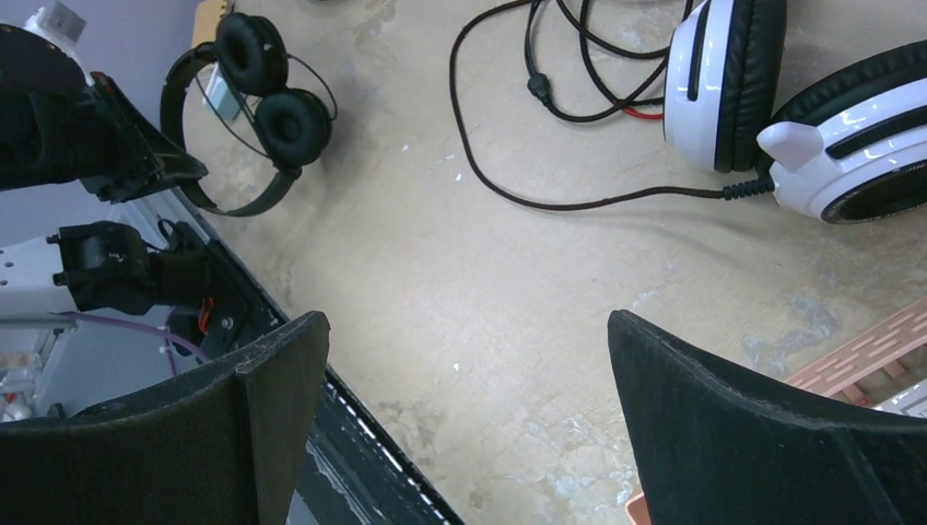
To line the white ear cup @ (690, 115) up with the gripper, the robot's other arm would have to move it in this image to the left.
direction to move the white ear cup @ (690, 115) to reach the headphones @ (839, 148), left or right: right
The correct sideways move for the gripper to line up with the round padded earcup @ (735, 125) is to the right.
